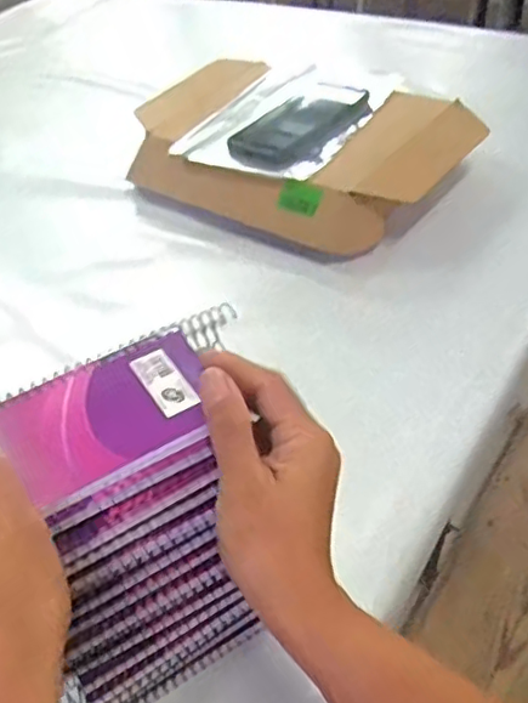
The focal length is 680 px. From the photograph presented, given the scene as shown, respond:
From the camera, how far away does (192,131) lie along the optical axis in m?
0.783

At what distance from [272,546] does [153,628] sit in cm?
11.1

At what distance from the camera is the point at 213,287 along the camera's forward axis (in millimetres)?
690

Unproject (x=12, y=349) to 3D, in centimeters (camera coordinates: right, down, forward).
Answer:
(-25.0, -0.2, 66.7)

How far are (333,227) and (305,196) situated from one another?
1.66 inches

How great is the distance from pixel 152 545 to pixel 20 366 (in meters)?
0.382

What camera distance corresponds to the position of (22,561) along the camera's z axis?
261 mm

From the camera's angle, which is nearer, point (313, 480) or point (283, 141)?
point (313, 480)

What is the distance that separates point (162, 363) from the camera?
0.355 meters

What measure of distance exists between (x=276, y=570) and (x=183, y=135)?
612 mm

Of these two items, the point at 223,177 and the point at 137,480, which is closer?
the point at 137,480

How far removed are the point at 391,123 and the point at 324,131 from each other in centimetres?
7.2

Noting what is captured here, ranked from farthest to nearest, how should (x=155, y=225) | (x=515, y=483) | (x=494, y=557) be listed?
(x=515, y=483), (x=494, y=557), (x=155, y=225)

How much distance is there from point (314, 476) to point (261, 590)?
5.6cm

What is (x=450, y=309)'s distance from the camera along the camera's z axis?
2.116ft

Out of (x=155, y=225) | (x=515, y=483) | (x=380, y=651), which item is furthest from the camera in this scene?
(x=515, y=483)

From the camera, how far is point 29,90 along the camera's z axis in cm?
105.6

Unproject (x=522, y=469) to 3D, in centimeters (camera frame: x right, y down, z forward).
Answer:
(46.1, 21.0, 121.3)

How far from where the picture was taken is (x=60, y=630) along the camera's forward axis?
0.267m

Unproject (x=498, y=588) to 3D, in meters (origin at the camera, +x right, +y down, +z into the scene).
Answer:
(0.365, 0.369, 1.052)

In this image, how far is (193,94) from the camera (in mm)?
829

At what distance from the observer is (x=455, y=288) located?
657mm
